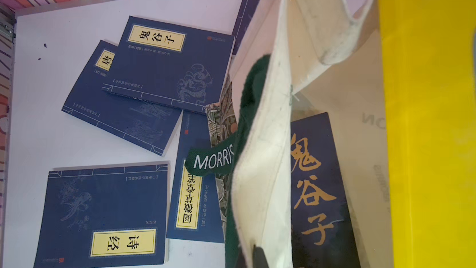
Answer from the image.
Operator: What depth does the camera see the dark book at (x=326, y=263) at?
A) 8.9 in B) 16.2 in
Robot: A)
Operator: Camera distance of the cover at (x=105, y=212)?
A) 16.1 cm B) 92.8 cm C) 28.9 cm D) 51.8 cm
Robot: C)
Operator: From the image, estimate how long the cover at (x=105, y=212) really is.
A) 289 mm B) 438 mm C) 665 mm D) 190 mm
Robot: D)
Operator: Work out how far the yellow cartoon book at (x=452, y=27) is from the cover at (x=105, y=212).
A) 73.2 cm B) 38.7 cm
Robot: B)
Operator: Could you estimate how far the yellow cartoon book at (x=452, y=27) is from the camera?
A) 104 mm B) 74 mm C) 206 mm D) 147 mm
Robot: B)
